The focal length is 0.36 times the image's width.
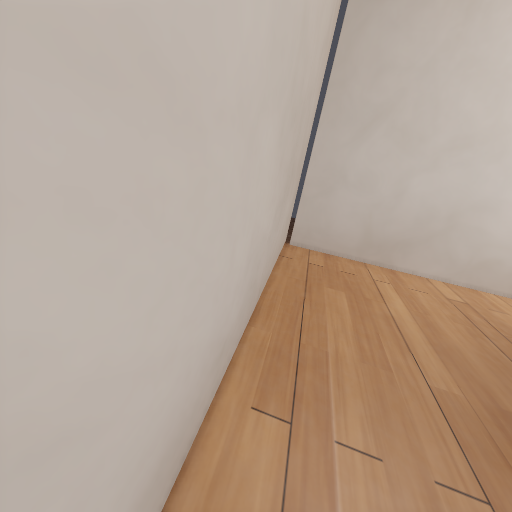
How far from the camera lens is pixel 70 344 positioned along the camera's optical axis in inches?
5.68

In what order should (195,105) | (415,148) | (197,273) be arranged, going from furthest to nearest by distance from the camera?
(415,148) > (197,273) > (195,105)

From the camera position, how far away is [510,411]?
77.2 centimetres

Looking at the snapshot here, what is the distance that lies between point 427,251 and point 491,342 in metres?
0.814

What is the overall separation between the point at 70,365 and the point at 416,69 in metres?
2.160

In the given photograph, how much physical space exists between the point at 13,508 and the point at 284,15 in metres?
0.713

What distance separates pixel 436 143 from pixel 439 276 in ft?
3.542

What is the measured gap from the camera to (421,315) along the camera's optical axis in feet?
4.156

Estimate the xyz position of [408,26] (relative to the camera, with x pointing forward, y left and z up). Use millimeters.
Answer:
(1304, -970, 1459)

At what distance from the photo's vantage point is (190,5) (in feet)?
0.560

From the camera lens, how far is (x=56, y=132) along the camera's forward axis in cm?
10.7

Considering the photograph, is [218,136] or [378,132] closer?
[218,136]

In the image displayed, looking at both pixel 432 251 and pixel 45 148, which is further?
pixel 432 251

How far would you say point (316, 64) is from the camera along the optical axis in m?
1.006

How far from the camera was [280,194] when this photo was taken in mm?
941

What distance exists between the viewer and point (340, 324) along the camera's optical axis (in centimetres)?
107.1

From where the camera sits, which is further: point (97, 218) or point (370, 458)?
point (370, 458)

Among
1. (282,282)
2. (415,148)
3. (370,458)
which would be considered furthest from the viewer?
(415,148)

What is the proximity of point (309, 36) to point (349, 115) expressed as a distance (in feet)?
3.535

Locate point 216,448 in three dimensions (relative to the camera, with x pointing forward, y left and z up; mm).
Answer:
(542, 104, -508)

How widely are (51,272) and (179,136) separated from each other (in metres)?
0.154

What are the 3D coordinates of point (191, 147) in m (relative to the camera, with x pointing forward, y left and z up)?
(0.220, 0.069, 0.116)

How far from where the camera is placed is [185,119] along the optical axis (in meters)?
0.200
